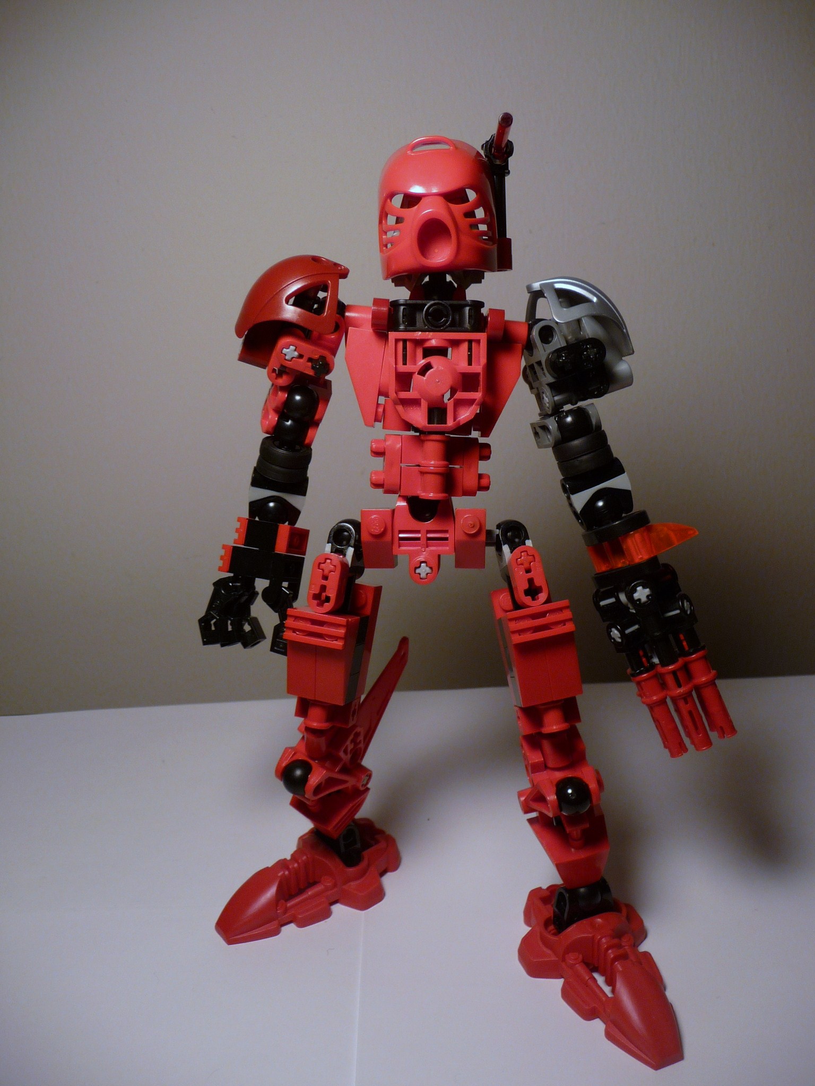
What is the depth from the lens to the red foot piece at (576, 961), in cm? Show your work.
Edge pixels: (524, 907), (679, 1033)
Physical span parallel to the image plane ≈ 5.2 cm
Span in pixels = √((679 - 524)² + (1033 - 907)²) = 200 px
Focal length ≈ 880 px
Distance = focal length · physical span / span in pixels = 880 · 5.2 / 200 = 22.9 cm
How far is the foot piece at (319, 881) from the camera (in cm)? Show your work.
Edge pixels: (220, 913), (400, 861)
Physical span parallel to the image plane ≈ 5.6 cm
Span in pixels = √((400 - 220)² + (913 - 861)²) = 187 px
Distance = focal length · physical span / span in pixels = 880 · 5.6 / 187 = 26.4 cm
